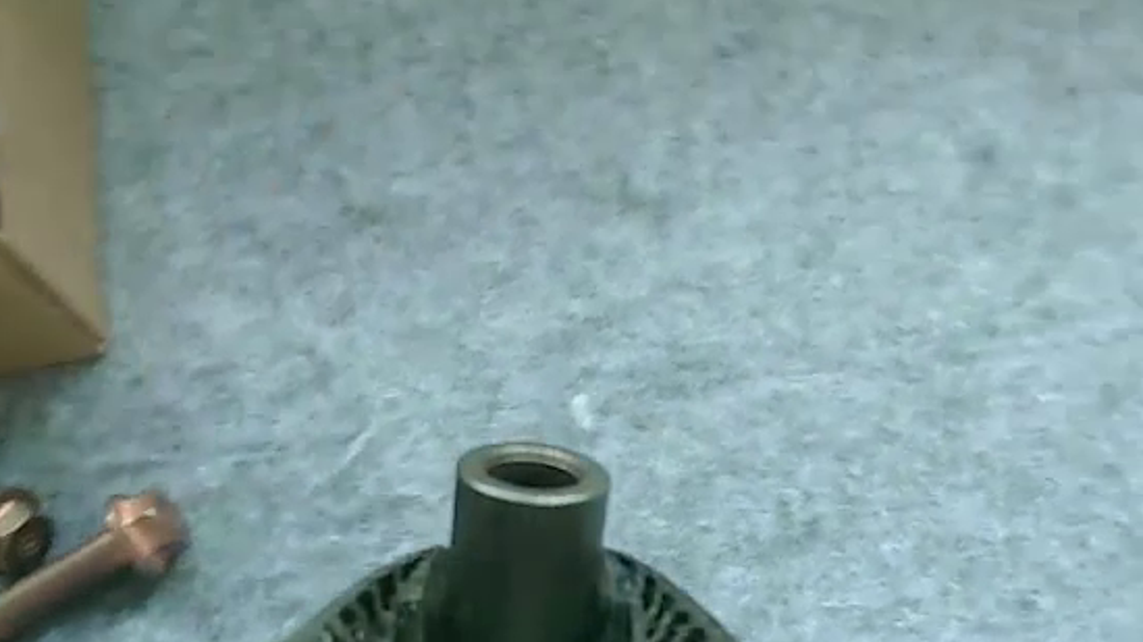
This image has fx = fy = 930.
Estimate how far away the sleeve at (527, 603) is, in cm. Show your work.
Actual size ≈ 2.1 cm
Endpoints: (428, 578), (601, 622)
Size in pixels = √((601 - 428)² + (622 - 578)²) = 179 px
Depth = focal length × actual size / size in pixels = 930 × 2.1 / 179 = 10.9 cm
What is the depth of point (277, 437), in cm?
22.4
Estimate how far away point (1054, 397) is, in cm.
22.6
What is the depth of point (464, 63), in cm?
26.6
